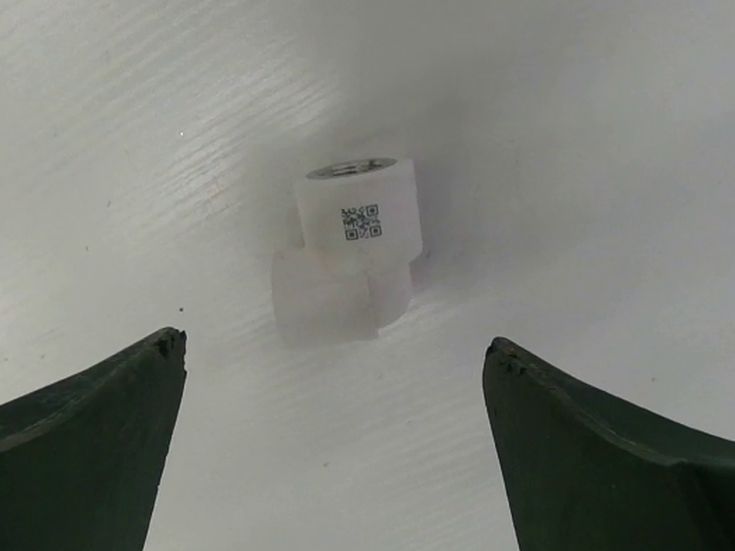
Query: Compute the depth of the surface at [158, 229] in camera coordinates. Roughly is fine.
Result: 19cm
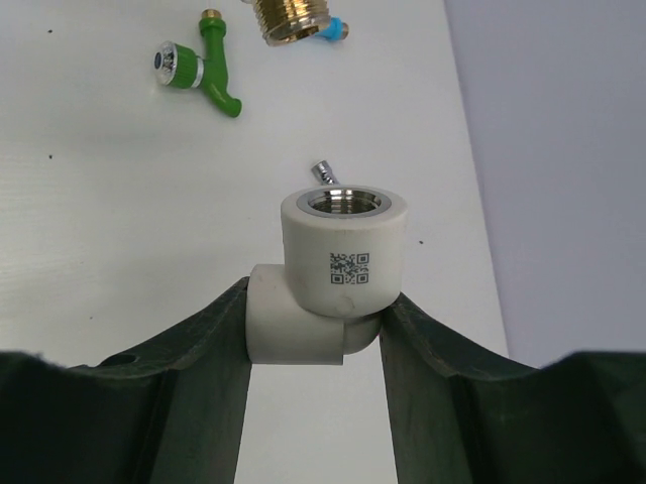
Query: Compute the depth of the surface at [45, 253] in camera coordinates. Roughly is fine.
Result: 30cm
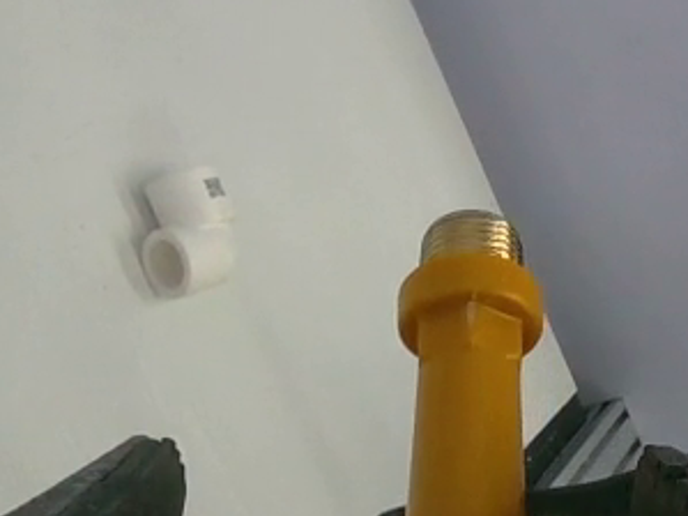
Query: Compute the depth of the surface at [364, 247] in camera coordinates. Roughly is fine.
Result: 59cm
